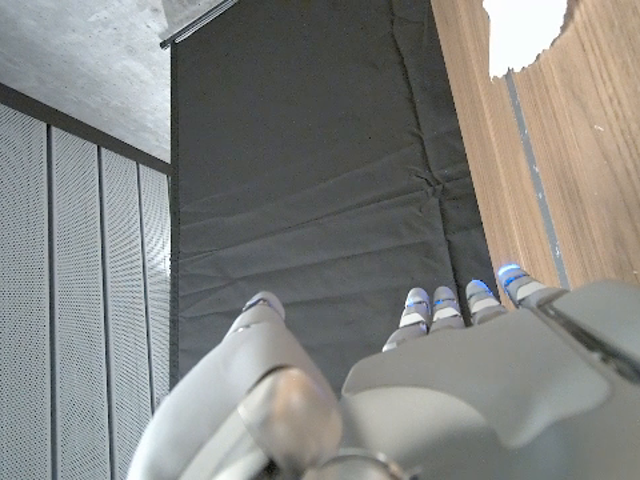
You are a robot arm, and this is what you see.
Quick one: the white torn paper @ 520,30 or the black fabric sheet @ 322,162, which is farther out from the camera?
The black fabric sheet.
